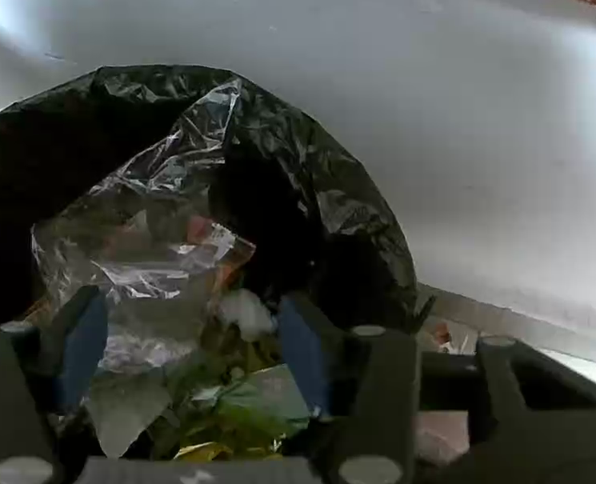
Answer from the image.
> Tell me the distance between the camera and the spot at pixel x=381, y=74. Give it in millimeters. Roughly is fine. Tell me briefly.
342 mm from the camera.
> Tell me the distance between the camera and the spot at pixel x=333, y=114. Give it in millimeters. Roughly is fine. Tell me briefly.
400 mm from the camera.
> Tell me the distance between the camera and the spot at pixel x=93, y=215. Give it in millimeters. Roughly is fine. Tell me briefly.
313 mm from the camera.
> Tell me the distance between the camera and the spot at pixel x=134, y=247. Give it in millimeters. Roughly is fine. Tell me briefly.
326 mm from the camera.
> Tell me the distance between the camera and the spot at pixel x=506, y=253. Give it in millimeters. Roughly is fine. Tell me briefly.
504 mm from the camera.
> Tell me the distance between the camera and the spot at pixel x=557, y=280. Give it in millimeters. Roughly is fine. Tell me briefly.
517 mm from the camera.
